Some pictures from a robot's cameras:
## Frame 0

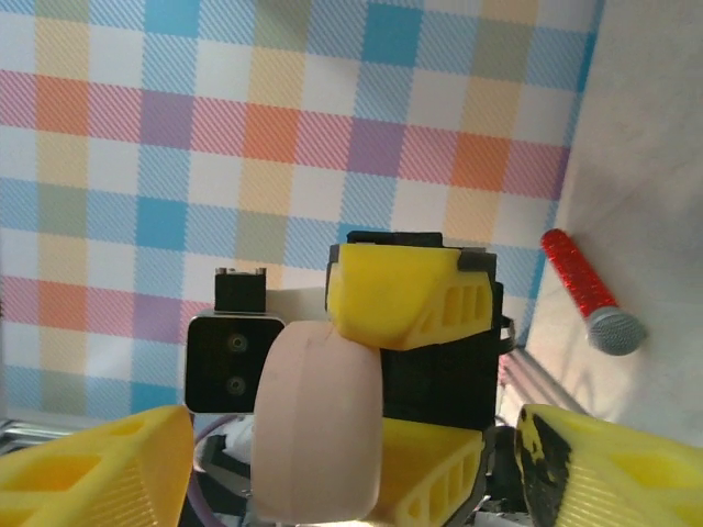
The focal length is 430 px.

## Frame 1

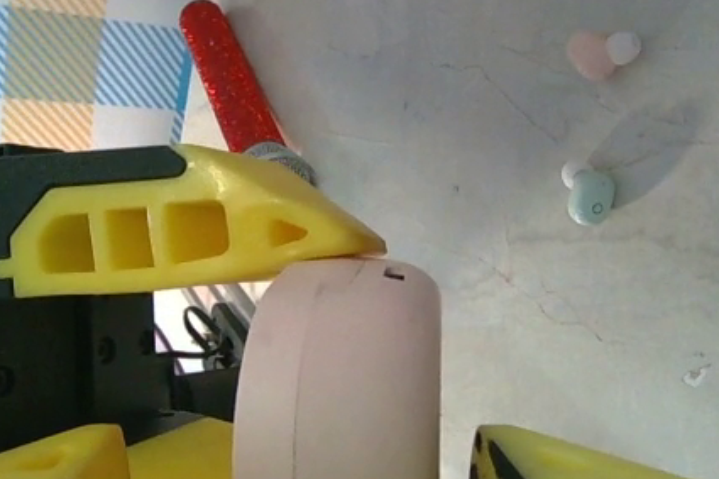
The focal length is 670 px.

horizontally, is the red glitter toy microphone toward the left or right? left
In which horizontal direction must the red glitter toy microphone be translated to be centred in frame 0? left
